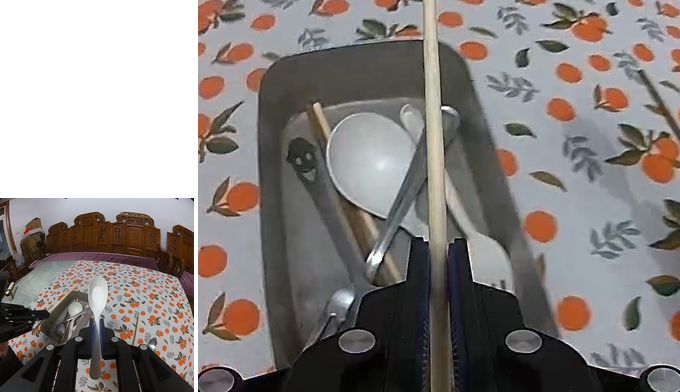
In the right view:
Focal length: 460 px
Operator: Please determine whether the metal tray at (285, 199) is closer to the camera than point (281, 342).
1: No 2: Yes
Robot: 1
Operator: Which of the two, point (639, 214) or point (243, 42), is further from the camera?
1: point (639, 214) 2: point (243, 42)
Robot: 2
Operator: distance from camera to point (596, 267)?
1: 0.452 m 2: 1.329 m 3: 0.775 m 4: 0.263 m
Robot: 4
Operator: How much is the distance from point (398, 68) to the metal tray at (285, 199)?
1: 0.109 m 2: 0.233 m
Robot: 1
